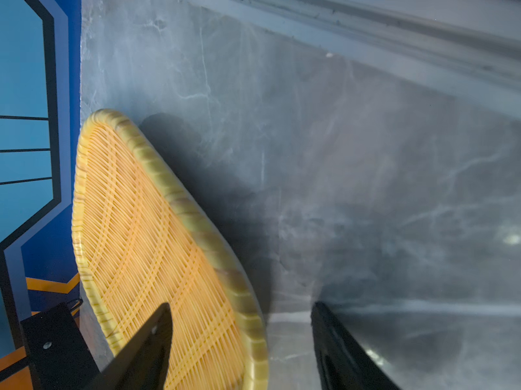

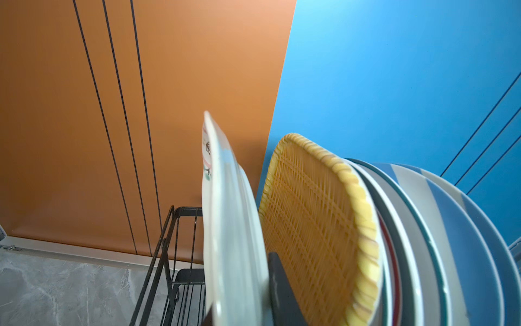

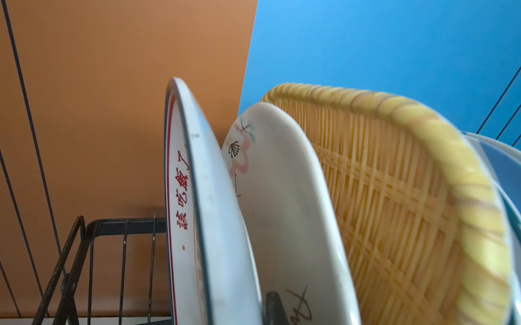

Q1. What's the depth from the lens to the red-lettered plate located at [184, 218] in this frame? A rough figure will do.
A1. 172 millimeters

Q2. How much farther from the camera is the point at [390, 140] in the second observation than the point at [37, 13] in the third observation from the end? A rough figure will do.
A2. 126 millimeters

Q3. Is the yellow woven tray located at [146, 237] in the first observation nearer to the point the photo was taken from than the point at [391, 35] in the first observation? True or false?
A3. false

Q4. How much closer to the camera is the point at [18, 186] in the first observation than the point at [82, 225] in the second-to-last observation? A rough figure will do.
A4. 202 millimeters

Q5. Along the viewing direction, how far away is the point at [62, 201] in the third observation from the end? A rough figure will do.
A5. 282 millimeters

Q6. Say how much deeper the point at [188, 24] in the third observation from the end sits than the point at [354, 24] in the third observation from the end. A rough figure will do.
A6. 35 millimeters

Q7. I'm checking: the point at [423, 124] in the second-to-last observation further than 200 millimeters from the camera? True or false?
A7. true

